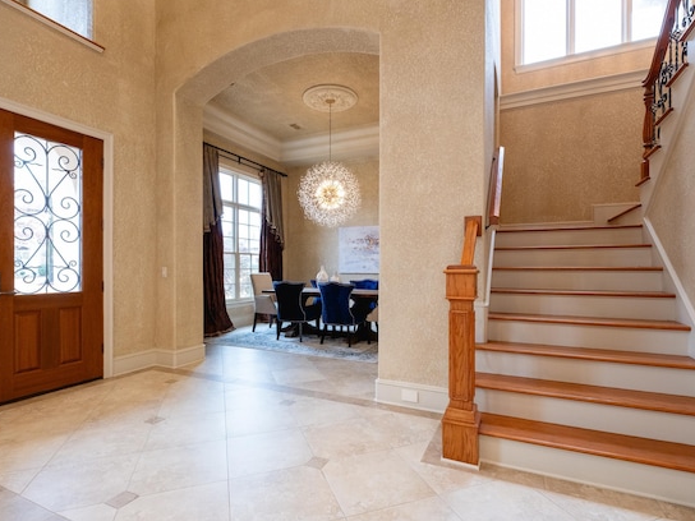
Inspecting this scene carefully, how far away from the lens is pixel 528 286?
129 inches

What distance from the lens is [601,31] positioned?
5.04 meters

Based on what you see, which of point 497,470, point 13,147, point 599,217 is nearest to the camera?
point 497,470

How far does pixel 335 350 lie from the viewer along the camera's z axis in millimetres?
4932

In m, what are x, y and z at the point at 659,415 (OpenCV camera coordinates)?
(1.61, 0.80, 1.94)

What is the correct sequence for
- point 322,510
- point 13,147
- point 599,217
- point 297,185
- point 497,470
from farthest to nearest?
1. point 297,185
2. point 599,217
3. point 13,147
4. point 497,470
5. point 322,510

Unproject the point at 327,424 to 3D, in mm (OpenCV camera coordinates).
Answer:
(-137, 1135, 2612)

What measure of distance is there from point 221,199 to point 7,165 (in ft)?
11.6

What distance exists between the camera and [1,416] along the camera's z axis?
277 centimetres

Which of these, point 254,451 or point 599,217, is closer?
point 254,451

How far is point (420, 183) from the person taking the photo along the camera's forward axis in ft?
9.63

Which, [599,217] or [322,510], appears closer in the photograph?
[322,510]

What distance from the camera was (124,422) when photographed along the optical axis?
266cm

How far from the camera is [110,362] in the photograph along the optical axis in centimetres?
375

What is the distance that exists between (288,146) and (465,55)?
5.53 metres

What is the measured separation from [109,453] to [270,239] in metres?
5.75

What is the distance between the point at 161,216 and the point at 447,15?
11.2 feet

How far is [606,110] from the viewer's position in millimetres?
4846

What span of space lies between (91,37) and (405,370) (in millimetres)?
4247

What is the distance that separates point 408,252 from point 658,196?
6.72 ft

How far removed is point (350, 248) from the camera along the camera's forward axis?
7866 millimetres

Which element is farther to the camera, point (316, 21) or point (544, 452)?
point (316, 21)

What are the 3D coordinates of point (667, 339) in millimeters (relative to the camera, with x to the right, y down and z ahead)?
(1991, 489, 2349)
